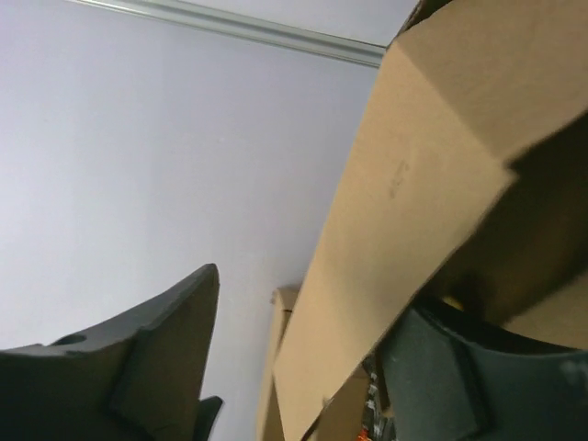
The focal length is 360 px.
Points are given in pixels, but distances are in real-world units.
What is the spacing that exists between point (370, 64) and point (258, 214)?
0.333 m

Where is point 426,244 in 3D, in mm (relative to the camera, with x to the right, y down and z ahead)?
(32, 5, 89)

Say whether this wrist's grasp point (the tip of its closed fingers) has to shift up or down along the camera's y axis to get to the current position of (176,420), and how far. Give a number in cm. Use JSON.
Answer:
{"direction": "down", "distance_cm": 3.4}

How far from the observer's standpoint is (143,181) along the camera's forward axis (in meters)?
0.653

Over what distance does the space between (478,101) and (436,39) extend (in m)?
0.029

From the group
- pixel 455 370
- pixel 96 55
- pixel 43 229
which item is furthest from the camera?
pixel 43 229

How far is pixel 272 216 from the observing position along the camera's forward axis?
2.228 feet

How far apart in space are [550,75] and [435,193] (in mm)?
32

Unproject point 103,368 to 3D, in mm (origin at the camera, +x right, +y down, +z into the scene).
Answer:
(-33, 24, 60)

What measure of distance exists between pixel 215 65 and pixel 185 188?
223 millimetres

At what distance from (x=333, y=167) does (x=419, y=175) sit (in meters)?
0.583

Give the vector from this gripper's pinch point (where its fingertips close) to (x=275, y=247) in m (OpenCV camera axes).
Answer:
(-0.041, 0.025, 0.543)

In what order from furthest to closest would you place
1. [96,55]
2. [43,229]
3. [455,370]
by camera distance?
[43,229] → [96,55] → [455,370]

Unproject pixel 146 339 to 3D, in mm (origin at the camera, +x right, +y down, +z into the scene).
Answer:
(-33, 25, 77)

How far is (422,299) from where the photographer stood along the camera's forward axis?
100mm

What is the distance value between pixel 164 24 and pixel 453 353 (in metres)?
0.691

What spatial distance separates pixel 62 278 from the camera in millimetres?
682

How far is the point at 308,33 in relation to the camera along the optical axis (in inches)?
23.74

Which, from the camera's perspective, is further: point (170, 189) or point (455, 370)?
point (170, 189)

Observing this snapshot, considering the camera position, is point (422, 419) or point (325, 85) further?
point (325, 85)

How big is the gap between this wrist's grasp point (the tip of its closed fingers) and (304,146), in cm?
53.1

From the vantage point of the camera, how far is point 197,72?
0.619 m

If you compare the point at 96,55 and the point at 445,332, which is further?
the point at 96,55

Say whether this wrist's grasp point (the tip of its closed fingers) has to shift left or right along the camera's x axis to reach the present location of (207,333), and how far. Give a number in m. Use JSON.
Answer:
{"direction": "left", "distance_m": 0.030}

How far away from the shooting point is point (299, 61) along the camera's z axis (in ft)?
2.050

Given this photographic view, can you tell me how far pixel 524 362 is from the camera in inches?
1.91

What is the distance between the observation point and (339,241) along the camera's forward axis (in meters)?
0.143
